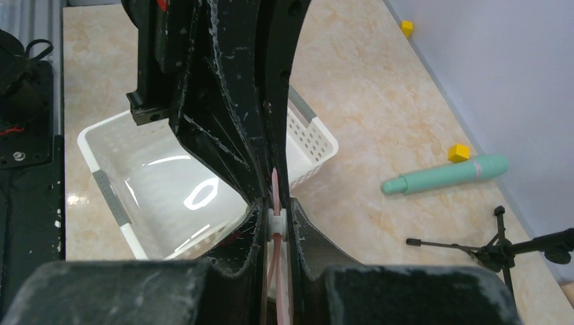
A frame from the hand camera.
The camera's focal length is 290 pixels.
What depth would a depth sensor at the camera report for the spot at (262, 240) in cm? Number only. 9.7
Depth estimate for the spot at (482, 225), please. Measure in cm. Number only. 49.7
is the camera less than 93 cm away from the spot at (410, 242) yes
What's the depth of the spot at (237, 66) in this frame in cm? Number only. 12.5
